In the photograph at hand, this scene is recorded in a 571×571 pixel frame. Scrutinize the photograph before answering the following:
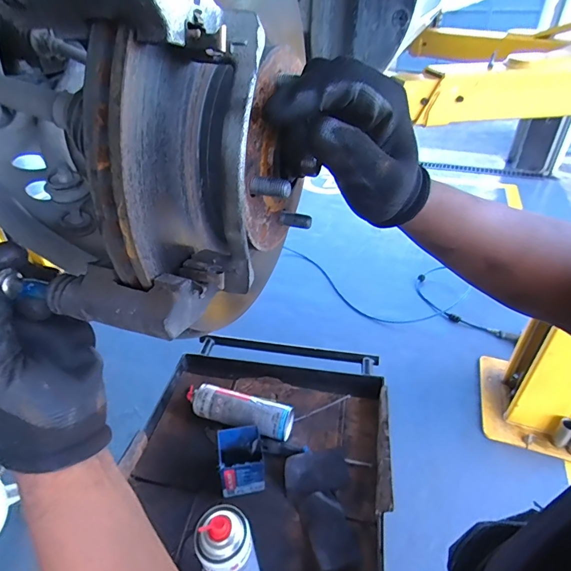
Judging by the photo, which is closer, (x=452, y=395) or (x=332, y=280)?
(x=452, y=395)

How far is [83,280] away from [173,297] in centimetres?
5.9

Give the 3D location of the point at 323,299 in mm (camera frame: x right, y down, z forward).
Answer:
(229, 85, 2316)

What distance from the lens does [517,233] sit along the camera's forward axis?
32.2 cm

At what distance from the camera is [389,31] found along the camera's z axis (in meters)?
0.51

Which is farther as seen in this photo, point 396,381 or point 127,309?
point 396,381

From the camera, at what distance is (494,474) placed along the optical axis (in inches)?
58.17

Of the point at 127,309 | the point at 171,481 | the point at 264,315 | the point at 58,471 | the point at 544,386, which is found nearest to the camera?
the point at 127,309

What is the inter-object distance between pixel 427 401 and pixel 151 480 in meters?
1.35

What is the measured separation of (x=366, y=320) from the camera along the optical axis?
214.4 cm

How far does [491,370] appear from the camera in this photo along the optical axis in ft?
5.84

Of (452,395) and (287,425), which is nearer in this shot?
(287,425)

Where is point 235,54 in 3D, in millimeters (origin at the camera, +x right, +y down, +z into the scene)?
(-25, -113, 189)

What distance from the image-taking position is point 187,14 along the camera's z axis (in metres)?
0.17

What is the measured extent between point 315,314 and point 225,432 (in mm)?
1571

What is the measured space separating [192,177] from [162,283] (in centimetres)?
6.6

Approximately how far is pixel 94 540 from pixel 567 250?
1.338 feet

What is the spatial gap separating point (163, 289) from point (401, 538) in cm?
149.0

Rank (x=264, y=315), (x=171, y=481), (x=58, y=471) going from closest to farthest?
(x=58, y=471), (x=171, y=481), (x=264, y=315)

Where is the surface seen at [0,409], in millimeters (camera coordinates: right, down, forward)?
(-159, 69, 216)

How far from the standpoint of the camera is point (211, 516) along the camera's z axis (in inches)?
18.24

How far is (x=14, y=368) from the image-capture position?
0.721 feet

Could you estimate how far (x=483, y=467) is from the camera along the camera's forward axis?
4.918ft
